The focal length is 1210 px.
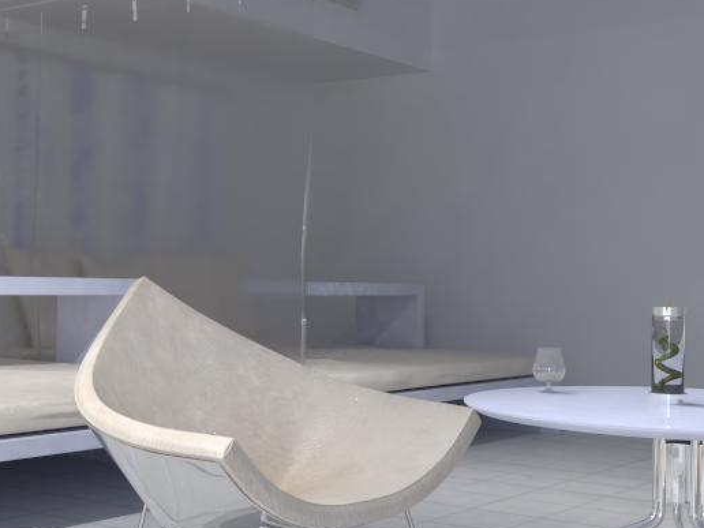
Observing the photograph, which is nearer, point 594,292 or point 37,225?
point 37,225

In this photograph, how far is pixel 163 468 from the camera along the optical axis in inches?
90.3

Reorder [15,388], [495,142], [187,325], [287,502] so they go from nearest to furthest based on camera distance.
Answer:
[287,502] → [187,325] → [15,388] → [495,142]

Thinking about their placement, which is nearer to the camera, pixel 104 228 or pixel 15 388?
pixel 15 388

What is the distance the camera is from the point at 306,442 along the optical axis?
294 centimetres

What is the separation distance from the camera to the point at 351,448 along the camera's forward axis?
9.48 ft

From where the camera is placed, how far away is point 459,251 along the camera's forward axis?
7.02 meters

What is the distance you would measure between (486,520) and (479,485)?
2.24ft

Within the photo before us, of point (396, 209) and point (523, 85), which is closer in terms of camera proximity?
point (523, 85)

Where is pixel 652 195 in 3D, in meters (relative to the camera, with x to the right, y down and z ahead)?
(1.57, -0.36, 6.37)

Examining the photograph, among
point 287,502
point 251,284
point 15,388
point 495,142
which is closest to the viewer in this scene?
point 287,502

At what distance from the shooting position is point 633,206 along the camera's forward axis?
6430mm

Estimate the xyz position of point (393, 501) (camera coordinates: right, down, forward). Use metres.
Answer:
(0.09, 0.50, 2.57)

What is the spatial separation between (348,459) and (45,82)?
118 inches

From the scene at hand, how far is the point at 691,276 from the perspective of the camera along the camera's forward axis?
20.5 feet

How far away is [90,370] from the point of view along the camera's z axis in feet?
8.42

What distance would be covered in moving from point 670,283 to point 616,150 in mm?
762

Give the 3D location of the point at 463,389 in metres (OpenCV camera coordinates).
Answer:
(0.49, 0.56, 5.39)

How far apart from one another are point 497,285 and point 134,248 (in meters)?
2.57

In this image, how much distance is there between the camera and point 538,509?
411cm

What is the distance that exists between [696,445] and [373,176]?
5196mm

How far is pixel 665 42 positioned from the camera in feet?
20.8

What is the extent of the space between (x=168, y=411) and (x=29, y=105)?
2.98 meters
